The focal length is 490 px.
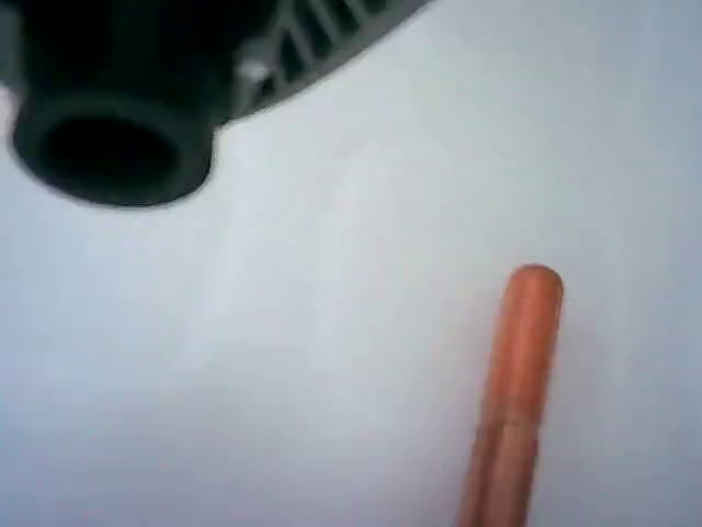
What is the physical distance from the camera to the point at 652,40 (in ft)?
0.550

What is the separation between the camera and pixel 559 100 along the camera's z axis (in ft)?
0.569

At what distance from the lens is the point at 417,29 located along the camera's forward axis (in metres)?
0.166

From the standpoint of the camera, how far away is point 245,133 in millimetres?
177

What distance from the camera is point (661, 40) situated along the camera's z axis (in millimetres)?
168

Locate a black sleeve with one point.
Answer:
[111, 144]
